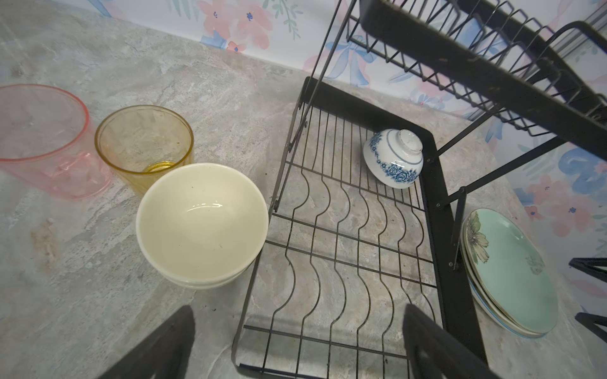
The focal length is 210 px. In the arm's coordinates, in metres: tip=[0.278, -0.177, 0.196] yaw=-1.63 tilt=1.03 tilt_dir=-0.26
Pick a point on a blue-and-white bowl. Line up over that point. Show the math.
Blue-and-white bowl: pixel (393, 159)
Spot straight below the gripper: (247, 325)
Offset right in the image ≈ 0.210 m
Offset up in the image ≈ 0.226 m
Image right, in the arm's axes = (cos(yaw), sin(yaw)) = (cos(-1.63), sin(-1.63)) = (-0.059, -0.998)
Image up, in the arm's axes = (-sin(yaw), cos(yaw)) = (0.998, -0.059)
Move = offset right × image right + offset up × image up = 0.210 × (-0.059, -0.998) + 0.226 × (0.998, -0.059) = (0.213, -0.223) m
Target = tip + move = (0.278, -0.177) + (0.213, -0.223) = (0.491, -0.400) m
Length of the move = √(0.213² + (-0.223)²) = 0.308 m
Lined up already (within 0.02 m)? 0.308 ≥ 0.02, so no
